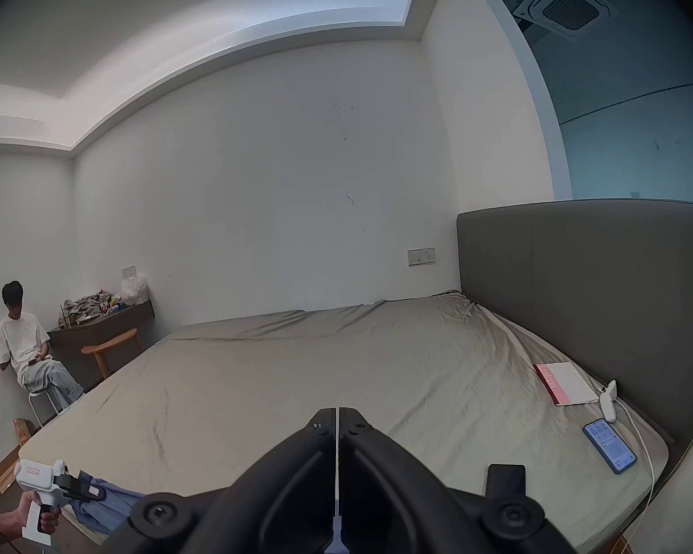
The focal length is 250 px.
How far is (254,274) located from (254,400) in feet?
3.349

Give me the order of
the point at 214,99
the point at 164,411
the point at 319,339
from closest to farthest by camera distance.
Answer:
the point at 164,411 < the point at 319,339 < the point at 214,99

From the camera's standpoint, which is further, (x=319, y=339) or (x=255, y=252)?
(x=255, y=252)

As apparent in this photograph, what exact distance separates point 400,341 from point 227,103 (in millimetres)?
1848

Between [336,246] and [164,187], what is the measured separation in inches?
52.84

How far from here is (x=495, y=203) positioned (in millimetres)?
1087

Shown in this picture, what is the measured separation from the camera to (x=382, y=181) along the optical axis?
1487 mm

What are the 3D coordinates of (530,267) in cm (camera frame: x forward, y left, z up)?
(79.5, -69.1, 5.4)

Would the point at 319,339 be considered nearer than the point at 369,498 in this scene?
No

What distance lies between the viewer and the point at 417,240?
1.542 m

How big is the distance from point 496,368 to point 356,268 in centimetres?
104.0

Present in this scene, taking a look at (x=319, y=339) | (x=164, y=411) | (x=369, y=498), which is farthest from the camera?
(x=319, y=339)

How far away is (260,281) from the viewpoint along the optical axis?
1580 millimetres

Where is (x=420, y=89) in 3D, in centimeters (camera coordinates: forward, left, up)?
(138.5, -50.5, 127.6)

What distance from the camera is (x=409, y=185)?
1490 millimetres

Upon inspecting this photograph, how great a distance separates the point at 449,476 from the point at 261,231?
154.0cm

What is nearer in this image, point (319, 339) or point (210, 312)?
point (319, 339)

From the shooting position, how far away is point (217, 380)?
0.817 metres

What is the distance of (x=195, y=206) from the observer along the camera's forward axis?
1500 mm

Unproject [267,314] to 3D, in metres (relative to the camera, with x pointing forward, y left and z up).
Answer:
(1.598, 0.517, -0.241)

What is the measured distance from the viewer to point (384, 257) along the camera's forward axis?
1557 millimetres

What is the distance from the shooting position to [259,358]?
3.194ft

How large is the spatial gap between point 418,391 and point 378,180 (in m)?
1.237
